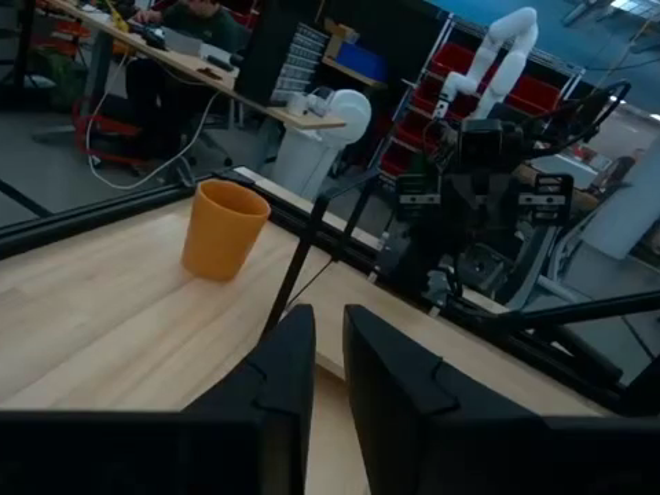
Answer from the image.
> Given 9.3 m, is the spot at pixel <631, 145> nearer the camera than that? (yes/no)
yes
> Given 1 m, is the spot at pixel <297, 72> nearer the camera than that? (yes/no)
no
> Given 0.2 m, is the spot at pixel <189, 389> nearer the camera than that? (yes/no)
no
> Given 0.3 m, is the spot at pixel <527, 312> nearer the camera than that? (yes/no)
no
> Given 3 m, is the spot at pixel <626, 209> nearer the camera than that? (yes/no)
no
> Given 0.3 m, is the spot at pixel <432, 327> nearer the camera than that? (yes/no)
no
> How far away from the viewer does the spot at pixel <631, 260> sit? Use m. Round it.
around 4.5 m
